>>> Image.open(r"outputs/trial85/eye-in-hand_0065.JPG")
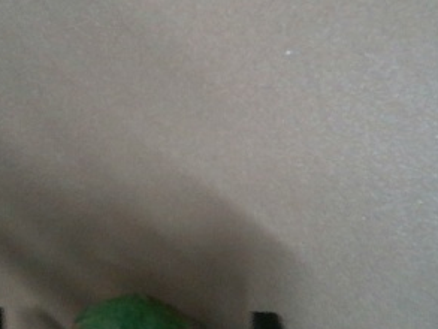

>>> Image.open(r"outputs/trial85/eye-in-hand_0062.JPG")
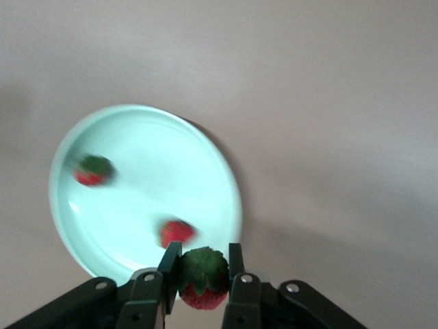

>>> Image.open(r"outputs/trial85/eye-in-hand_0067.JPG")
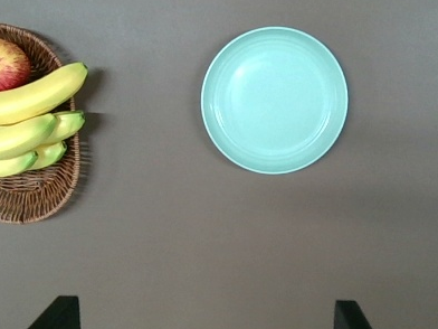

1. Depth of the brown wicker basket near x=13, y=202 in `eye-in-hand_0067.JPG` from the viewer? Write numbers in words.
sixty-five centimetres
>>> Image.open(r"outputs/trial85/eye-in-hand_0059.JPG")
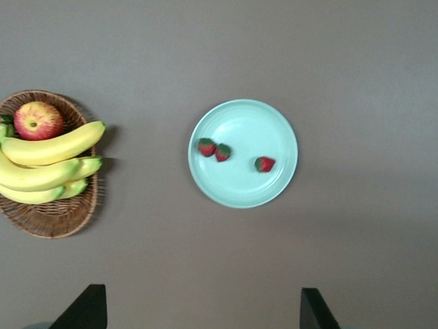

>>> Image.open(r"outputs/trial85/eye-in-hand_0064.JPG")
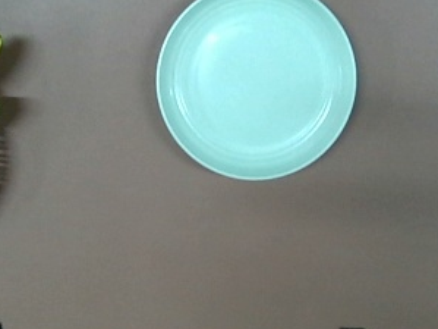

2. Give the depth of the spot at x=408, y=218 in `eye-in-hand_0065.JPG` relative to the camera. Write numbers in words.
sixteen centimetres
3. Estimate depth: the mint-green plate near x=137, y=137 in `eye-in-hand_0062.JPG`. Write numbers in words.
twenty-eight centimetres
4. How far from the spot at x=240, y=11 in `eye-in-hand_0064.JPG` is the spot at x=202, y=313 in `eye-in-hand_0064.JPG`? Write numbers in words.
thirty-four centimetres
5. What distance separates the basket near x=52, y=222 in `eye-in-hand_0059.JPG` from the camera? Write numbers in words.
sixty-six centimetres
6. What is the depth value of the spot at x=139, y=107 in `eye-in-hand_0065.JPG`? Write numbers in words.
fifteen centimetres
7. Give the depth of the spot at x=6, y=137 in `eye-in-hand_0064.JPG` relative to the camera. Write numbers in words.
sixty-one centimetres
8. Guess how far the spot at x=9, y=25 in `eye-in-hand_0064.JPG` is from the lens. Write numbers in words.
fifty-eight centimetres
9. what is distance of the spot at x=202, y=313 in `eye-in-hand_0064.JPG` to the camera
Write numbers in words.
sixty-five centimetres
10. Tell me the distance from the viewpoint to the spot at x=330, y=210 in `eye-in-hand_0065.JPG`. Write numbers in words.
sixteen centimetres
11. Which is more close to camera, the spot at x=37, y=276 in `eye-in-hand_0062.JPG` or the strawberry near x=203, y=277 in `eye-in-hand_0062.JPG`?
the strawberry near x=203, y=277 in `eye-in-hand_0062.JPG`
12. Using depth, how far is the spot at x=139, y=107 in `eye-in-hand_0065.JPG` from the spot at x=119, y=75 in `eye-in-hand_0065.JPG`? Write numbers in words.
one centimetre
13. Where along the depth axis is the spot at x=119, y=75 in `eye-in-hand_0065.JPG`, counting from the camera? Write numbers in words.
fifteen centimetres
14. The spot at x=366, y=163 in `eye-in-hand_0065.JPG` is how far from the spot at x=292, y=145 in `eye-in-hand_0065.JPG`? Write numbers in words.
two centimetres
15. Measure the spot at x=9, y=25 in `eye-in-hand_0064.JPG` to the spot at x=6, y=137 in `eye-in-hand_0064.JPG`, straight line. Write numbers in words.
twelve centimetres
